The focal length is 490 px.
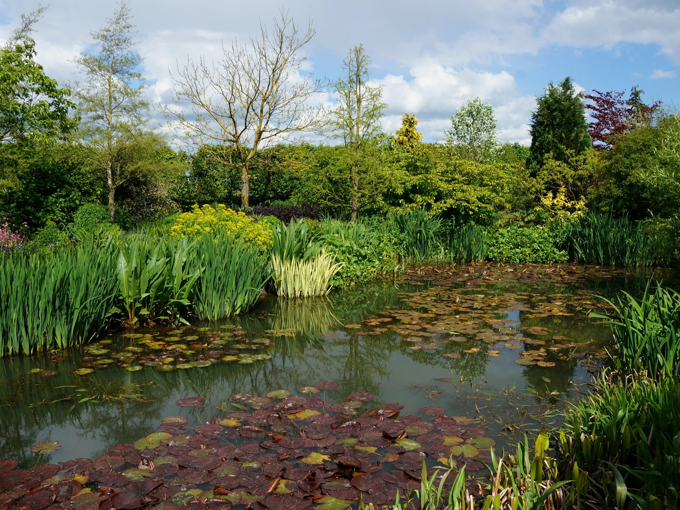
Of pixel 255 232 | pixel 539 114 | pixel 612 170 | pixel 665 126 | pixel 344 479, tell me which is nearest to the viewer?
pixel 344 479

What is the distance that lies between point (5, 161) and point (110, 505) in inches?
552

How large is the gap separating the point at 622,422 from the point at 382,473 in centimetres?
132

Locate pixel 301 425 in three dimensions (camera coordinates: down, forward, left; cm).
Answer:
(123, 349, 28)

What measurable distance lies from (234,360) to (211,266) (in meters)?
1.77

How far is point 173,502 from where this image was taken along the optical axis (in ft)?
8.30

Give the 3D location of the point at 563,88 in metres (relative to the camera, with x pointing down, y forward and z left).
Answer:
(-5.73, 16.91, -7.68)

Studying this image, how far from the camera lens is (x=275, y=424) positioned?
350 cm

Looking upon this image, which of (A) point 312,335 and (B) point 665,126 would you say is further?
(B) point 665,126

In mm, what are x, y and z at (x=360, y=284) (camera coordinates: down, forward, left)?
(582, 9548, -398)

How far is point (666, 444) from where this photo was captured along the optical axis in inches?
83.9

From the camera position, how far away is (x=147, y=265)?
233 inches

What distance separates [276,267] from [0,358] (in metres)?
4.13

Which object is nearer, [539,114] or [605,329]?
[605,329]

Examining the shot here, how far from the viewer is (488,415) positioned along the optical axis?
3762 mm

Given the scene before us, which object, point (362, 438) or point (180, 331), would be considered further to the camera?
point (180, 331)

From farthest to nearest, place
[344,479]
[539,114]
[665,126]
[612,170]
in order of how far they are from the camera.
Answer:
[539,114] → [612,170] → [665,126] → [344,479]

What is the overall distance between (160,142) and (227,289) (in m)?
11.0

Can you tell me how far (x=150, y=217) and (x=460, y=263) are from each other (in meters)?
10.4

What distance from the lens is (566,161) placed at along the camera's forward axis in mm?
16632

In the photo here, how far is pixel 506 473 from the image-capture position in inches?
89.3

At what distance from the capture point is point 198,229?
8004 mm

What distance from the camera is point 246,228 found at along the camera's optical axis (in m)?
8.17
